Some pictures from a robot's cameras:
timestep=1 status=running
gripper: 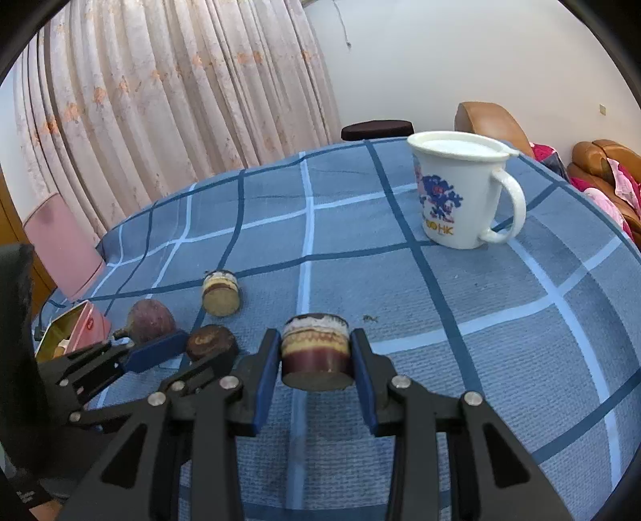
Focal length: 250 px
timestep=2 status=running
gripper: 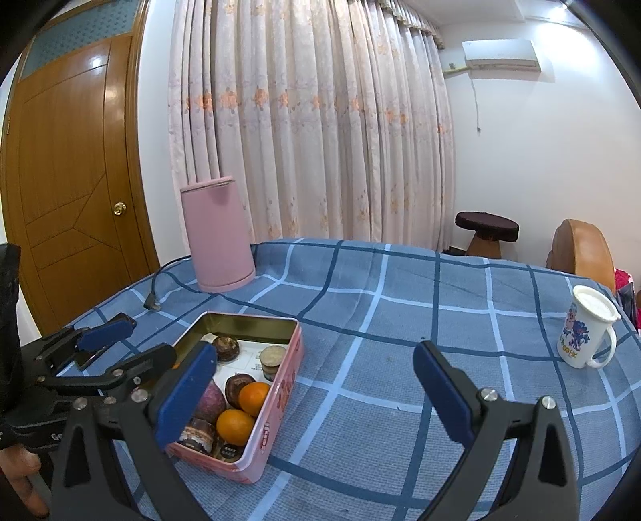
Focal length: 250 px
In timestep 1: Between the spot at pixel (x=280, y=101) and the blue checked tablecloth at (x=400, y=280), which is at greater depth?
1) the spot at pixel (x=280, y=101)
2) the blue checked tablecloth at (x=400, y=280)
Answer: 1
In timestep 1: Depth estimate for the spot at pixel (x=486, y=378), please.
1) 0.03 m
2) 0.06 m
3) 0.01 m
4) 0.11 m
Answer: 4
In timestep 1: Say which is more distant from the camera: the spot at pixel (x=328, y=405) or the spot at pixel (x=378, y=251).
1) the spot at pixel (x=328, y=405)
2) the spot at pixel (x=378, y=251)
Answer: 2
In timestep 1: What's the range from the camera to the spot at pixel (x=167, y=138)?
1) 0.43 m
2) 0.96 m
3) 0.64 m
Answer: 2
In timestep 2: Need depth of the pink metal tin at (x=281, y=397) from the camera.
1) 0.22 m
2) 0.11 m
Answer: 1
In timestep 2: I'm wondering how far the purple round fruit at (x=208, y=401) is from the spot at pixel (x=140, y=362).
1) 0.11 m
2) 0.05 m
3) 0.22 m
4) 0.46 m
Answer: 1
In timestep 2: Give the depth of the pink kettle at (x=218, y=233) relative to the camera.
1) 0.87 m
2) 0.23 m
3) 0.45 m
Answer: 3
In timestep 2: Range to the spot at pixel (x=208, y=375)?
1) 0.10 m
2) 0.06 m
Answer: 1
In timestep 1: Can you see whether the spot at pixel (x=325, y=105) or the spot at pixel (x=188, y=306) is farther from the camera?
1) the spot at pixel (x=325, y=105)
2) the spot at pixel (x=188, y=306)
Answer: 1
